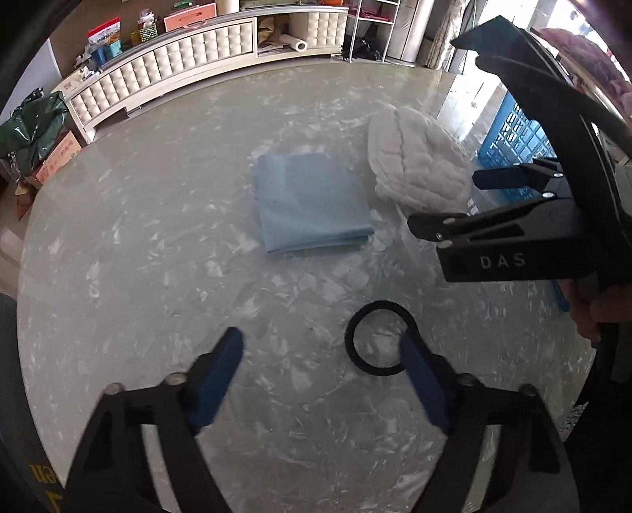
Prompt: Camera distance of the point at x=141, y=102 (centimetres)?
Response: The point at x=141, y=102 sits about 80.5 cm away.

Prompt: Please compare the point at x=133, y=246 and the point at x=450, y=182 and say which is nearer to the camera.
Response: The point at x=133, y=246, it seems.

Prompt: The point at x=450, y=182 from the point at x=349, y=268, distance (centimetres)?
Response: I get 11.4 cm.

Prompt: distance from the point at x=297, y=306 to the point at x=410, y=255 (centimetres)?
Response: Roughly 8.6 cm.

